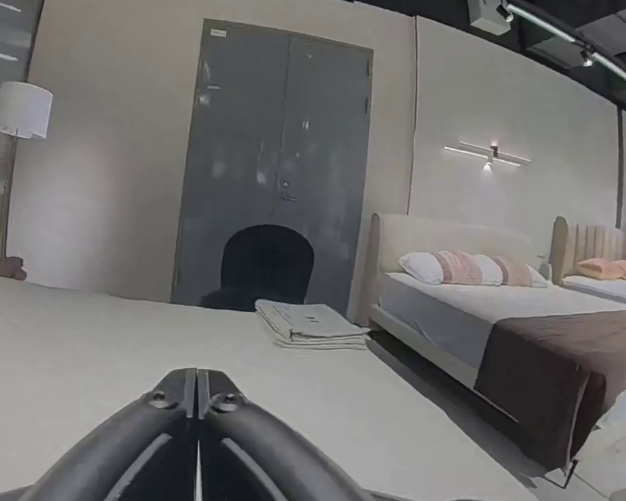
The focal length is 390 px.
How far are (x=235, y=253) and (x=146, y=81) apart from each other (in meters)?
1.586

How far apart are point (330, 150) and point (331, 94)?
0.468m

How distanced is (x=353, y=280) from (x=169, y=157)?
1.782 metres

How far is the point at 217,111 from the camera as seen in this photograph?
274.6 centimetres

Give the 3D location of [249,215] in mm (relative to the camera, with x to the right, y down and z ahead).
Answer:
(-482, -267, 2934)

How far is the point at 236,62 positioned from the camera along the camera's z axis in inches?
107.80

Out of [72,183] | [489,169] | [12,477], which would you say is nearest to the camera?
[12,477]

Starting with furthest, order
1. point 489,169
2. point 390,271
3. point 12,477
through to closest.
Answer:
point 489,169, point 390,271, point 12,477

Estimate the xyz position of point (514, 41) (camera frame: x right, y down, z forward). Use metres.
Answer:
(2.396, -2.166, 3.654)

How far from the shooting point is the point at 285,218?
302.9 cm

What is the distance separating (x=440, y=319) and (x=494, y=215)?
1.847m

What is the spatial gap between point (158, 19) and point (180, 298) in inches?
87.61

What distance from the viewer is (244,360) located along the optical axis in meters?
0.957

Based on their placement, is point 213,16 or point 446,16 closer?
point 213,16

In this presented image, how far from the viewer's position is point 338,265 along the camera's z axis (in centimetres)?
322.7

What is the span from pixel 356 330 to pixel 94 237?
7.325 ft

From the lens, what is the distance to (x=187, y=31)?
2.579 m

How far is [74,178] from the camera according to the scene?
245.5cm

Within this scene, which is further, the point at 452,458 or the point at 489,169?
the point at 489,169

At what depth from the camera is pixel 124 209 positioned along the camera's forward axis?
102.89 inches

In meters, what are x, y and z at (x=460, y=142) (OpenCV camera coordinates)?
(1.398, -0.937, 3.415)

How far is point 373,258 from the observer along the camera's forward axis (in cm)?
312.2
